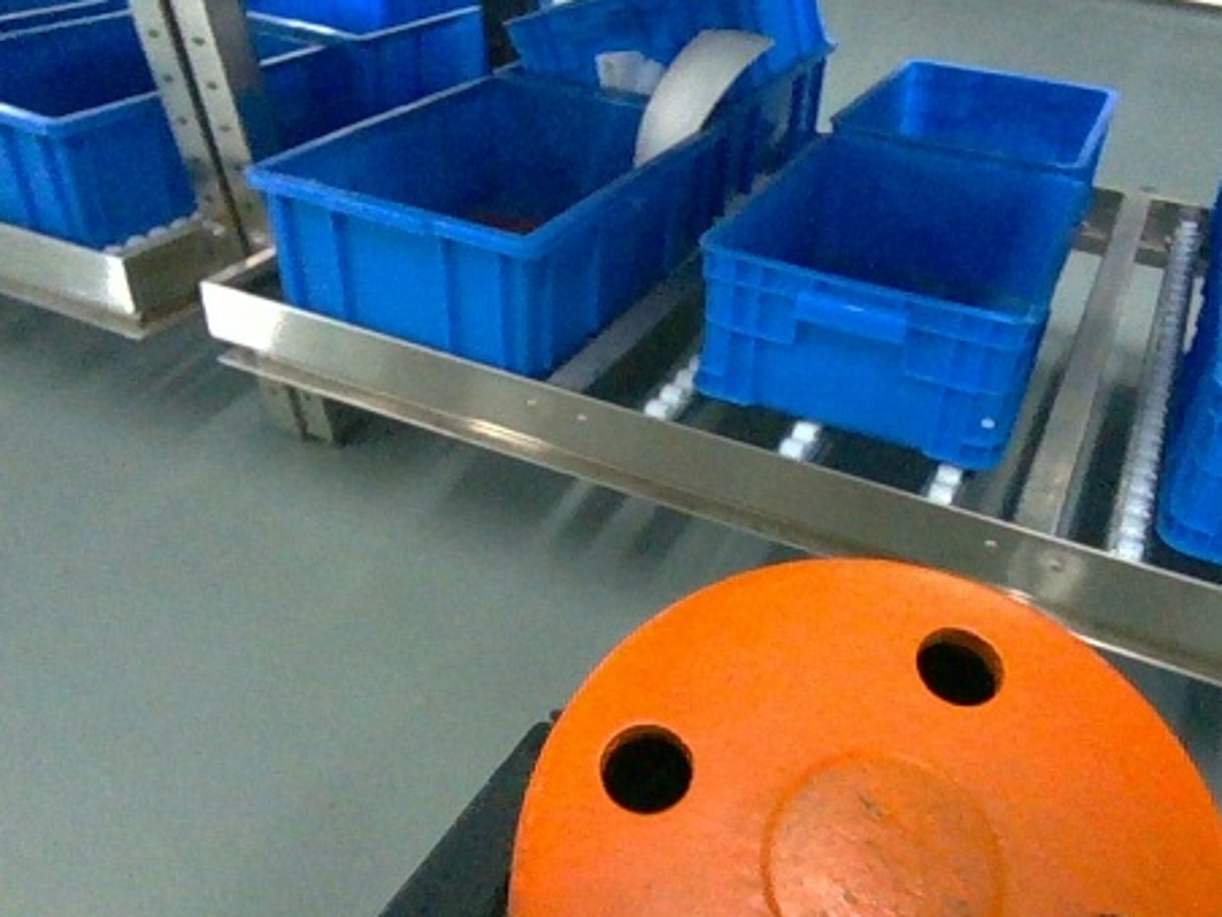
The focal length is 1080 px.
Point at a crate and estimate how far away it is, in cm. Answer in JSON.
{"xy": [479, 258], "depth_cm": 105.1}
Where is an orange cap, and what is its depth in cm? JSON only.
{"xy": [863, 853], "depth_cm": 6.6}
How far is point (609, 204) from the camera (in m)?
1.151
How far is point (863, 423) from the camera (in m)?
1.078
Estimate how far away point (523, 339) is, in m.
1.097
